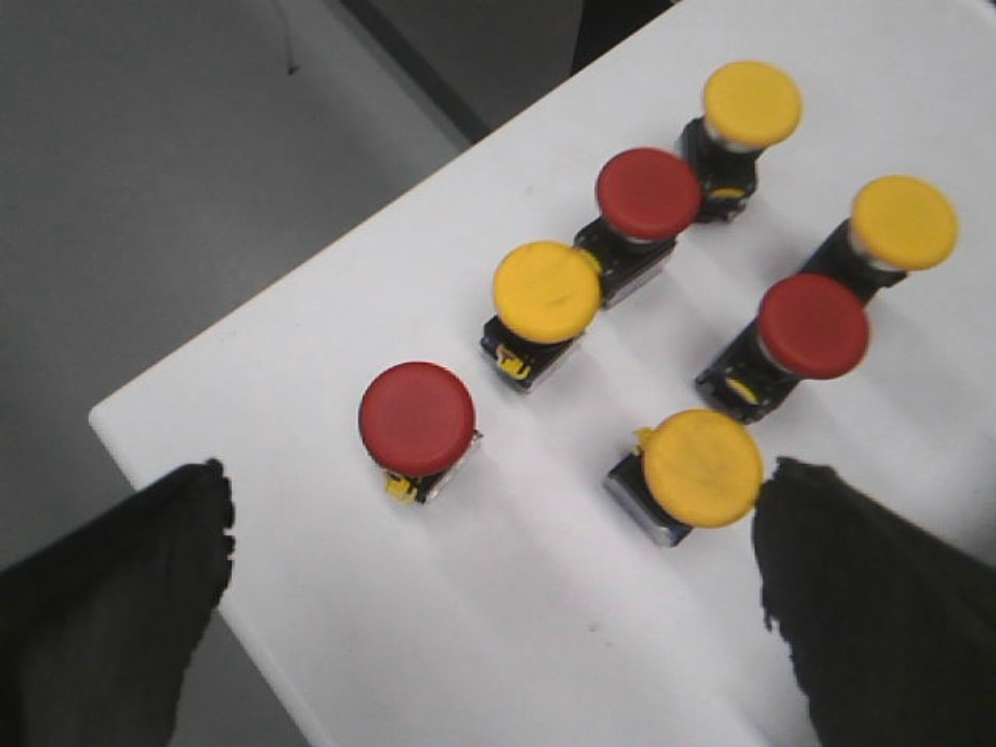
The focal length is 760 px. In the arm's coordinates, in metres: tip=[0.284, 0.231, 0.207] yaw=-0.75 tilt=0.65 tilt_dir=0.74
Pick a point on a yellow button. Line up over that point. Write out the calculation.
Yellow button: pixel (704, 467)
Spot straight below the gripper: (452, 564)
Gap right in the picture ≈ 0.078 m
Gap up in the picture ≈ 0.031 m
Picture right, in the arm's axes = (cos(yaw), sin(yaw)) = (cos(-0.75), sin(-0.75)) = (0.732, -0.682)
Picture up, in the arm's axes = (-sin(yaw), cos(yaw)) = (0.682, 0.732)
Move = gap right × picture right + gap up × picture up = 0.078 × (0.732, -0.682) + 0.031 × (0.682, 0.732) = (0.078, -0.031) m
New position = tip + move = (0.284, 0.231) + (0.078, -0.031) = (0.362, 0.200) m
Length of the move = √(0.078² + (-0.031)²) = 0.084 m
Lined up to begin with (within 0.02 m)? 0.084 ≥ 0.02, so no
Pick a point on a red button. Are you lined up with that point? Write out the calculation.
Red button: pixel (648, 193)
Spot straight below the gripper: (452, 564)
Gap right in the picture ≈ 0.064 m
Gap up in the picture ≈ 0.131 m
Picture right, in the arm's axes = (cos(yaw), sin(yaw)) = (cos(-0.75), sin(-0.75)) = (0.732, -0.682)
Picture up, in the arm's axes = (-sin(yaw), cos(yaw)) = (0.682, 0.732)
Move = gap right × picture right + gap up × picture up = 0.064 × (0.732, -0.682) + 0.131 × (0.682, 0.732) = (0.136, 0.052) m
New position = tip + move = (0.284, 0.231) + (0.136, 0.052) = (0.420, 0.283) m
Length of the move = √(0.136² + 0.052²) = 0.146 m
Lined up (within 0.02 m)? 0.146 ≥ 0.02, so no
